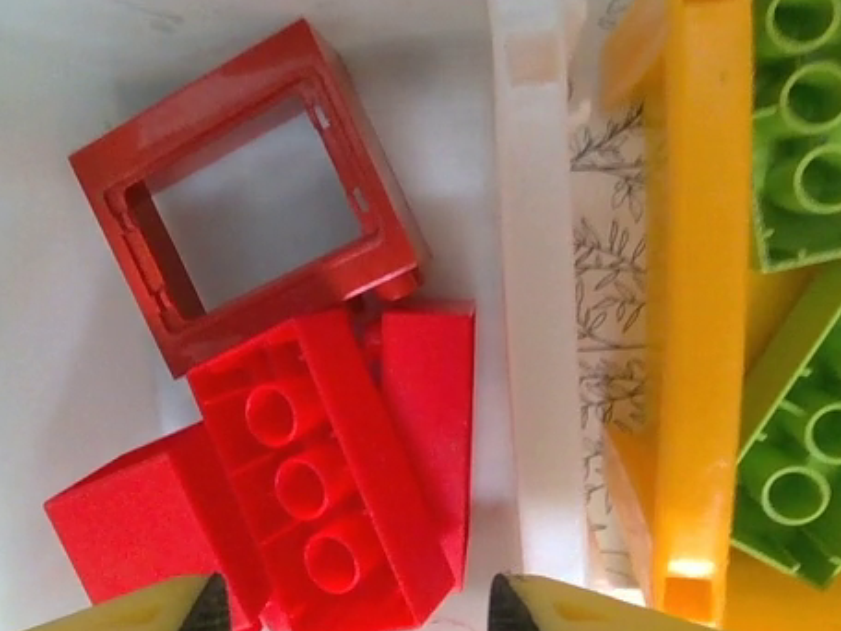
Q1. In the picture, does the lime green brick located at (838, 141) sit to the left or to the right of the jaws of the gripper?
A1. right

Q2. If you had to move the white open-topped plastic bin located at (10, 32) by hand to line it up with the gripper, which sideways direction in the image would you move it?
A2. right

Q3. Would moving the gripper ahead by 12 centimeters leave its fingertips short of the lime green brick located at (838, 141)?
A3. No

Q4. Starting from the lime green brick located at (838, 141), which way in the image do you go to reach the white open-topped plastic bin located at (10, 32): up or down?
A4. up

